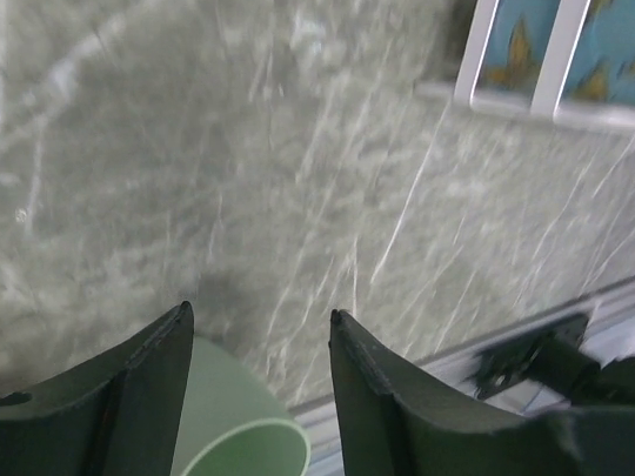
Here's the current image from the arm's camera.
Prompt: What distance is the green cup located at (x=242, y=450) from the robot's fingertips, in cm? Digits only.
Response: 16.2

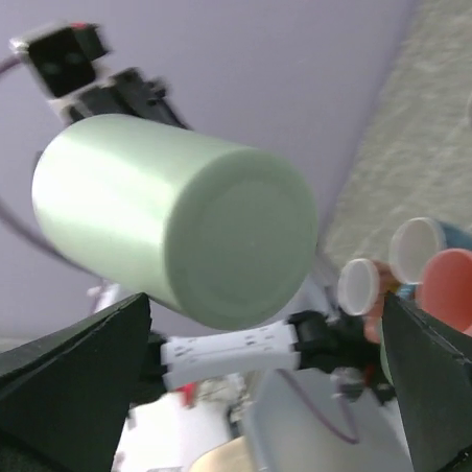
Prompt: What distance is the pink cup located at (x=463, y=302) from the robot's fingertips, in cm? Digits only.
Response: 35.5

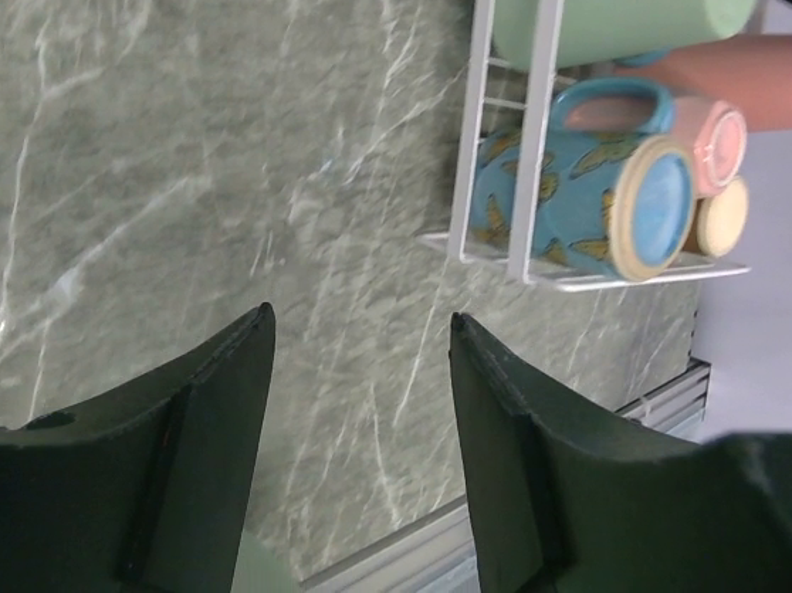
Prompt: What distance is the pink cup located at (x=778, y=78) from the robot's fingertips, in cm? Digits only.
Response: 35.9

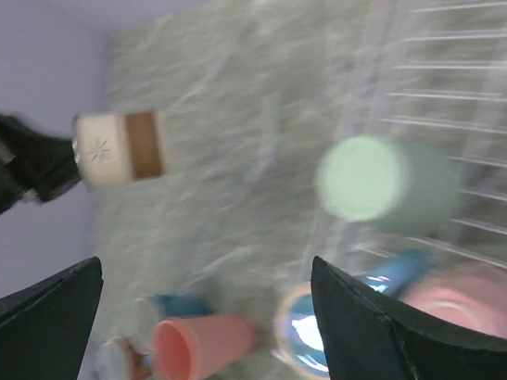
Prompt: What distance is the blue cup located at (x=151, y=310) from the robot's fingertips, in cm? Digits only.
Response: 42.7

